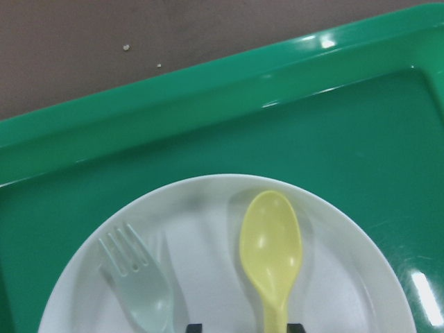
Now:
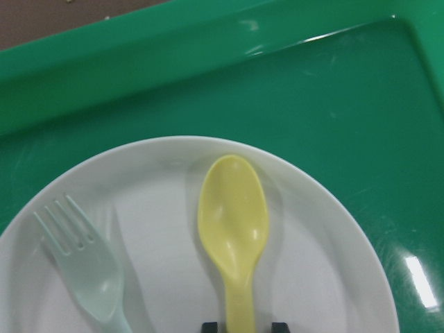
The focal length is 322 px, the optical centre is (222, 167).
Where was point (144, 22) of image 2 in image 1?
[198, 76]
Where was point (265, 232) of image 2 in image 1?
[298, 259]
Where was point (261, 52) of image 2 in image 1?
[294, 97]
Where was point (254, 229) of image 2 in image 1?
[291, 257]
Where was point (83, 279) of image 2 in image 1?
[138, 298]
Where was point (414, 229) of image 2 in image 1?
[430, 258]
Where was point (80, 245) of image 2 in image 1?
[135, 267]
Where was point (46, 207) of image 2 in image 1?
[109, 234]
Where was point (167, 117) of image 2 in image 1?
[210, 153]
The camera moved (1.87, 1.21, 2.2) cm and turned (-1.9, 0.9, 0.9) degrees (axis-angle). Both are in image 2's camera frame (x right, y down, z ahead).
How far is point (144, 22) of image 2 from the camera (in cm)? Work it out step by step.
Same point in image 1: (198, 76)
Lens distortion: small
Corrected for the turn = (198, 76) rotated by (1.9, -0.9, -0.9) degrees = (191, 65)
Disparity in x = 191 - 144 = 47 px
Pixels from centre = 191 - 222 = -31 px
Depth = (focal length * move right - pixels from centre * move ahead) / disparity = (322 * 1.87 - (-31) * 2.2) / 47 = (602.14 - (-68.2)) / 47 = 670.34 / 47 = 14.3 cm
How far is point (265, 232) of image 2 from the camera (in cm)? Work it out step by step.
Same point in image 1: (298, 259)
Lens distortion: small
Corrected for the turn = (298, 259) rotated by (1.9, -0.9, -0.9) degrees = (293, 246)
Disparity in x = 293 - 265 = 28 px
Pixels from centre = 293 - 222 = 71 px
Depth = (focal length * move right - pixels from centre * move ahead) / disparity = (322 * 1.87 - 71 * 2.2) / 28 = (602.14 - 156.2) / 28 = 445.94 / 28 = 15.9 cm
